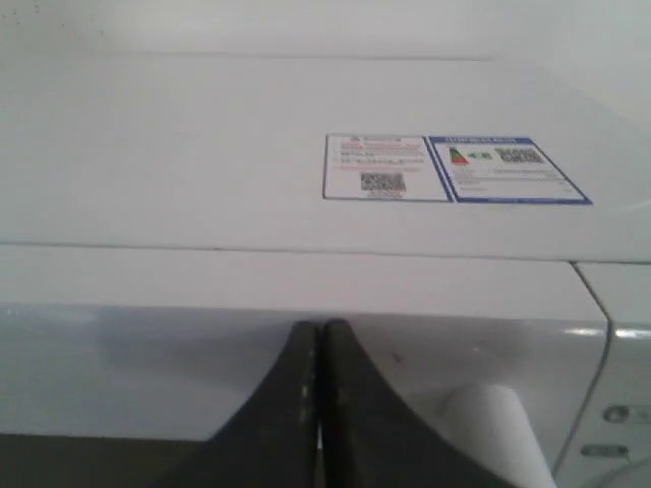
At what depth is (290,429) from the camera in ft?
0.239

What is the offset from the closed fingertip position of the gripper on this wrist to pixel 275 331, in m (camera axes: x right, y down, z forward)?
(-0.012, -0.004, 0.007)

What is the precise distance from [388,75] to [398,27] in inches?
3.43

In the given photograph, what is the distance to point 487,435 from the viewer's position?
4.69 inches

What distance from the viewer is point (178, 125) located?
247mm

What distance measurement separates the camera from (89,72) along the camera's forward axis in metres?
0.333

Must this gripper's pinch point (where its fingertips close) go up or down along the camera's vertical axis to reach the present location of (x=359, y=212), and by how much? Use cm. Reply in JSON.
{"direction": "up", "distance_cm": 3.5}

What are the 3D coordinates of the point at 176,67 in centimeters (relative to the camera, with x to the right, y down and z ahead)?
(-10.3, -10.9, 35.4)

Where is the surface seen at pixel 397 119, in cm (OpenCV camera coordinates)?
(3.8, -5.4, 26.0)

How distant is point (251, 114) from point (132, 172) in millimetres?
85

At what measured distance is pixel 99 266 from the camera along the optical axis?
141mm

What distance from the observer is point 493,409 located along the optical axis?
0.409ft

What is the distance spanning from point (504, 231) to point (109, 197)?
135 millimetres

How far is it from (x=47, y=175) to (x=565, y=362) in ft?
0.618

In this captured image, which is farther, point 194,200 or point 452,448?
point 194,200

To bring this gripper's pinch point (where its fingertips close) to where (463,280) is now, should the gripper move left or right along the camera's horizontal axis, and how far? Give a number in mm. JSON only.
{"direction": "right", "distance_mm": 39}

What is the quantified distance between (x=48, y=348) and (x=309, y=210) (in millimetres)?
86

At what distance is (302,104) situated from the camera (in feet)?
0.927

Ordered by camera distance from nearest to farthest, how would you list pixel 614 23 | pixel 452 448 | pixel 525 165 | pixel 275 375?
pixel 452 448 → pixel 275 375 → pixel 525 165 → pixel 614 23

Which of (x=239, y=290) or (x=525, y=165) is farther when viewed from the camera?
(x=525, y=165)

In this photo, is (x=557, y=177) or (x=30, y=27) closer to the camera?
(x=557, y=177)

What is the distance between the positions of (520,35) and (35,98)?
13.63 inches

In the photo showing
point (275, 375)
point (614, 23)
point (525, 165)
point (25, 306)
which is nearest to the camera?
point (275, 375)

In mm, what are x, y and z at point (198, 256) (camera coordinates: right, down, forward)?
(-36, 10, 145)

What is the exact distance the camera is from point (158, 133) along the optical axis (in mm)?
236

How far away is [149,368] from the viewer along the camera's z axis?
5.25 inches

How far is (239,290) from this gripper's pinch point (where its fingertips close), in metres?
0.028
